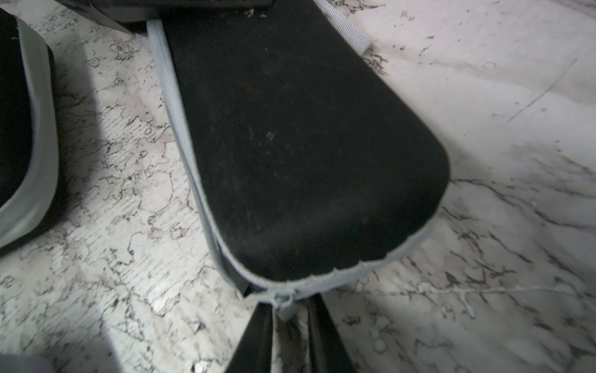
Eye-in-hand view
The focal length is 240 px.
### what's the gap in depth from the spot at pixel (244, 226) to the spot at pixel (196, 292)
About 41 mm

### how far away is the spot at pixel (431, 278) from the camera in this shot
About 103 mm

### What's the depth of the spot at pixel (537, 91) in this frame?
About 124 mm

